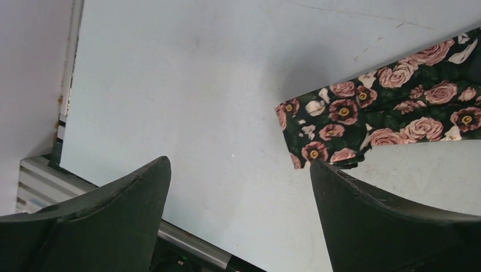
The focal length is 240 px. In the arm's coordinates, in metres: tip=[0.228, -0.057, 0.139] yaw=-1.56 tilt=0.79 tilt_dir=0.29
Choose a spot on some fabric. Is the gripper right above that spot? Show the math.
Fabric: at (409, 103)
Spot straight below the gripper: (270, 137)
Offset right in the picture ≈ 0.132 m
Offset up in the picture ≈ 0.039 m
Picture right, in the arm's axes = (cos(yaw), sin(yaw)) = (cos(-1.56), sin(-1.56)) = (0.011, -1.000)
Picture up, in the arm's axes = (-sin(yaw), cos(yaw)) = (1.000, 0.011)
Move = offset right · picture right + offset up · picture up = 0.132 · (0.011, -1.000) + 0.039 · (1.000, 0.011) = (0.040, -0.132) m
Goal = tip + move = (0.228, -0.057) + (0.040, -0.132) = (0.268, -0.189) m
Distance to move = √(0.040² + (-0.132)²) = 0.138 m
Lined up (within 0.02 m)? 0.138 ≥ 0.02, so no
